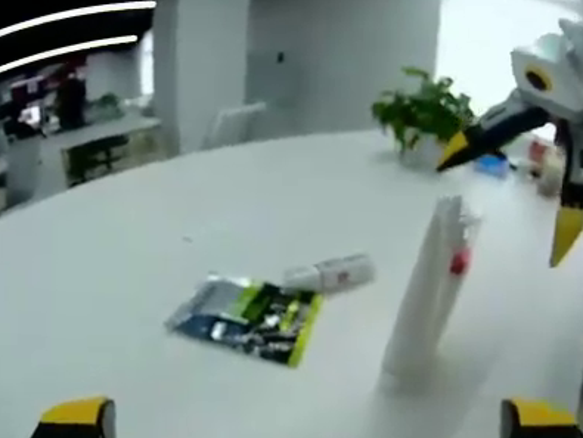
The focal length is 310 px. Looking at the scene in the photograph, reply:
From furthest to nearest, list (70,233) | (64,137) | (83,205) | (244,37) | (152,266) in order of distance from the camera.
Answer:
(244,37) → (64,137) → (83,205) → (70,233) → (152,266)

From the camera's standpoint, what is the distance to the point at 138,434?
201mm

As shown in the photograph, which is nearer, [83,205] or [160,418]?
[160,418]

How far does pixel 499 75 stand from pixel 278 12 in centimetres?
241.0

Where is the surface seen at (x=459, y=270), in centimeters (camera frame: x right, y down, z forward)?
(13.7, 3.9, 22.7)

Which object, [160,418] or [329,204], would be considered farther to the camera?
[329,204]

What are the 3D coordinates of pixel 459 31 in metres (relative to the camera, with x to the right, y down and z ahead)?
(1.248, -1.515, 1.866)

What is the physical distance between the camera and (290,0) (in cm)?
285.0

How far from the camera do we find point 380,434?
0.21m

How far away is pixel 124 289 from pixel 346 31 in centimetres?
295.8

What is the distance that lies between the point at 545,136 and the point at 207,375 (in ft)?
7.97

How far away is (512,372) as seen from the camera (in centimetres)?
25.4

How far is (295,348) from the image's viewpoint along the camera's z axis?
304 mm

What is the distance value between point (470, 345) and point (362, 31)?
9.471 feet

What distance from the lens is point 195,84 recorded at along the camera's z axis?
8.489ft

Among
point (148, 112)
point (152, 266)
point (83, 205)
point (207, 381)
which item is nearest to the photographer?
point (207, 381)

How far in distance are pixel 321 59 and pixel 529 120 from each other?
3.03m

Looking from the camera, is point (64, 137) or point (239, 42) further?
point (239, 42)

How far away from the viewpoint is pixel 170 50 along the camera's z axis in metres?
2.39

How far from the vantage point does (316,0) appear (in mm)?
2650

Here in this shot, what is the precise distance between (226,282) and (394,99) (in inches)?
33.44

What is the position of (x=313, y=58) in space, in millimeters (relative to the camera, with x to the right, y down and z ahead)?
(200, -1650, 2903)

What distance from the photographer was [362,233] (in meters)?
0.54
